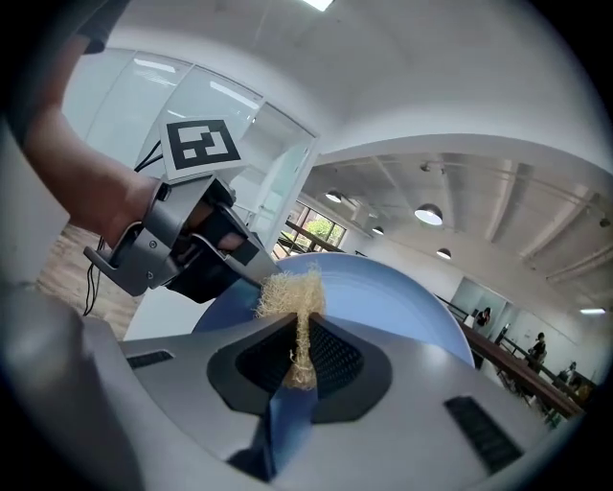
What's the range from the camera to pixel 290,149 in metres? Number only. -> 2.04
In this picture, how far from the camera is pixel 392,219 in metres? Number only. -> 6.28
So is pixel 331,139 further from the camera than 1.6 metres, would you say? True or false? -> True
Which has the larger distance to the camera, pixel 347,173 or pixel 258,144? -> pixel 347,173
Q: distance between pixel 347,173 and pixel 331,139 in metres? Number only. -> 3.26
